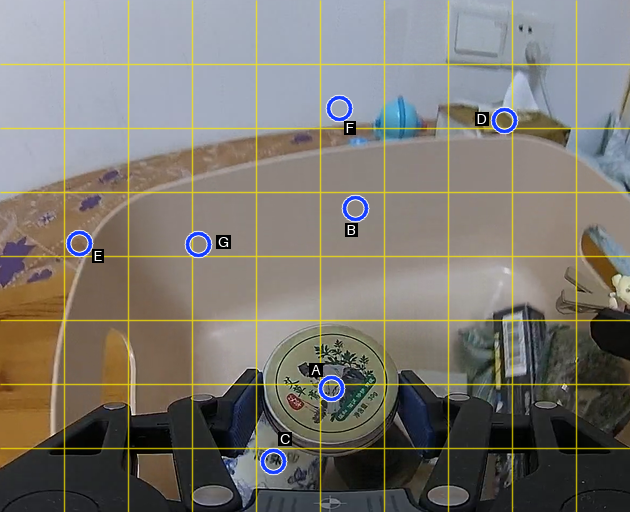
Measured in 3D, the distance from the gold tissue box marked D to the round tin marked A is 355 millimetres.
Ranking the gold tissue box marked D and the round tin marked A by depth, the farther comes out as the gold tissue box.
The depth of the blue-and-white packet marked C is 166 millimetres.
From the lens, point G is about 229 millimetres away.
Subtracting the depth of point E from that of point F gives 129 millimetres.
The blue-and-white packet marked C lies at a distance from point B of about 151 millimetres.
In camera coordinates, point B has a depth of 242 millimetres.
